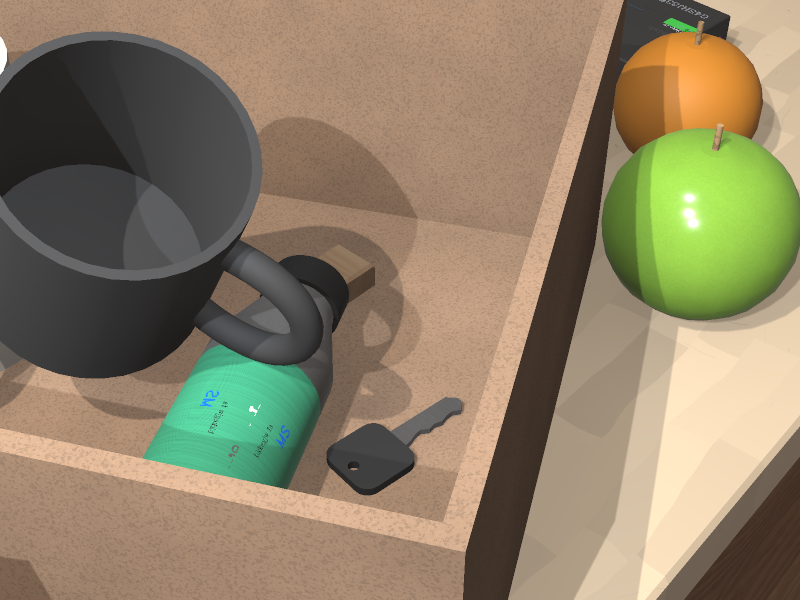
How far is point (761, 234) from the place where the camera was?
17.16 inches

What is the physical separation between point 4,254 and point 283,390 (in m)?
0.098

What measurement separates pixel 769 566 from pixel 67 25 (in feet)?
4.156

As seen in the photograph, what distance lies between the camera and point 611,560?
0.393 m

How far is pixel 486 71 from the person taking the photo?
0.469m

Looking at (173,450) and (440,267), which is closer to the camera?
(173,450)

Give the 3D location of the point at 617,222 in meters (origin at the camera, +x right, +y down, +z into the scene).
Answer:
(0.080, -0.028, 0.455)

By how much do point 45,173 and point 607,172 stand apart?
0.837 ft

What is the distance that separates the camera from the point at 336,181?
522 millimetres

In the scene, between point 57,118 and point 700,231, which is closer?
point 57,118

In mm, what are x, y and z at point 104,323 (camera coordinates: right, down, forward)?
(-84, 7, 352)

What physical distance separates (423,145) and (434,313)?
0.232 ft

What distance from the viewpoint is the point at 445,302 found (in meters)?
0.483

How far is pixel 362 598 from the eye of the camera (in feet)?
0.875

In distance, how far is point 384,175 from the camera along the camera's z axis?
1.685 feet

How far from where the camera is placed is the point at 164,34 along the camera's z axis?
0.498 m

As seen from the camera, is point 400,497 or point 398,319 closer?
point 400,497

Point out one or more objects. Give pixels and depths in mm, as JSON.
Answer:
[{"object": "key", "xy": [385, 449], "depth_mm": 420}]
